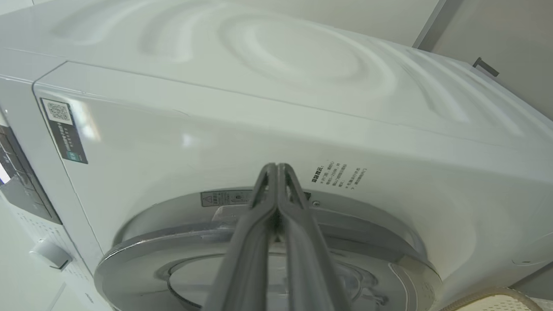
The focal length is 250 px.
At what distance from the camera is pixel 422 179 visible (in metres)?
0.210

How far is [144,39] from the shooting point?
0.229 metres

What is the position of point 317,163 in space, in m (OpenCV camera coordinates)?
(0.032, 0.006, 0.198)

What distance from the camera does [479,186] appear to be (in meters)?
0.211

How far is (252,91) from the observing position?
0.657 ft

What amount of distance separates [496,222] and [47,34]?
443mm

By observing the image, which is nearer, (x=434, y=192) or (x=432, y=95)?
(x=434, y=192)

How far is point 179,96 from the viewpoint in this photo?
0.586ft

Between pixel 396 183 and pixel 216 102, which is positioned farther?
pixel 396 183

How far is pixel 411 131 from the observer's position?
21.3cm

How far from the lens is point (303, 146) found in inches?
7.38

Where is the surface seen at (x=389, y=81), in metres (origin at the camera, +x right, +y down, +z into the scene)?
(0.123, -0.081, 0.278)

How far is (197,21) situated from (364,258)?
0.301 meters

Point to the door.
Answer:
(147, 250)

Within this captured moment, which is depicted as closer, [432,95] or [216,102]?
[216,102]

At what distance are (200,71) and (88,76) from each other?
81 millimetres

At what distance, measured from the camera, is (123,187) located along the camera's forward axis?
22.1cm

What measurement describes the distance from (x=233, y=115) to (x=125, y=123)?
78mm
